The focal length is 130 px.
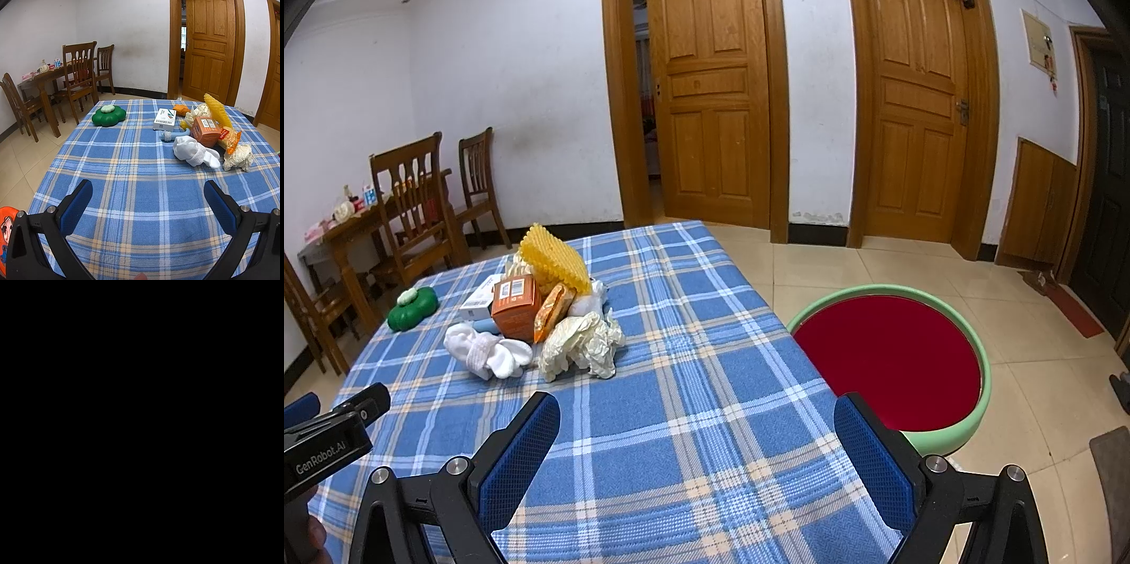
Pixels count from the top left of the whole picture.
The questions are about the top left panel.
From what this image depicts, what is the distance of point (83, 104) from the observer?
2039 millimetres

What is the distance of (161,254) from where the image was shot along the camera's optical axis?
0.112m

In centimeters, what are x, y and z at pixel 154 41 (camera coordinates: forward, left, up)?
(146.8, -17.8, 137.7)

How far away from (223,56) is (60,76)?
2.047m

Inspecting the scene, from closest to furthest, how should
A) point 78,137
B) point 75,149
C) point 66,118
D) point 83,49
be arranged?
point 75,149
point 78,137
point 83,49
point 66,118

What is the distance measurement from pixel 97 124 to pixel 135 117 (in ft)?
0.358

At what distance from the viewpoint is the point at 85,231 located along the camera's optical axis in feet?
0.451

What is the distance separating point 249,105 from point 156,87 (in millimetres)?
1388

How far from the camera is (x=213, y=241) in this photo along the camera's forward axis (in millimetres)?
113

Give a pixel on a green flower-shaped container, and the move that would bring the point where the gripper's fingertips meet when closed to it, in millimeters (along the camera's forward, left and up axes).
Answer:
(108, 116), offset (203, 89, 97)

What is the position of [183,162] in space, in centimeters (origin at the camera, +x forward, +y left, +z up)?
(23.2, -7.9, -4.2)

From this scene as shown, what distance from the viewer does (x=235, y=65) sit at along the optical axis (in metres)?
1.162

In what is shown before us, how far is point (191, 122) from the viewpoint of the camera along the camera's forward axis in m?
0.279

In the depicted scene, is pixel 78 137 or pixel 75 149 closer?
pixel 75 149

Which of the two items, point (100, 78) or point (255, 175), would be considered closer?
point (255, 175)

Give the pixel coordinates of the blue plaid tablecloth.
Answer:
(129, 172)

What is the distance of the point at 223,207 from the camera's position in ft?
0.215

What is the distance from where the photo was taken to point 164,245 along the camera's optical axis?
0.402ft

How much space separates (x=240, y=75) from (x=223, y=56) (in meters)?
0.388
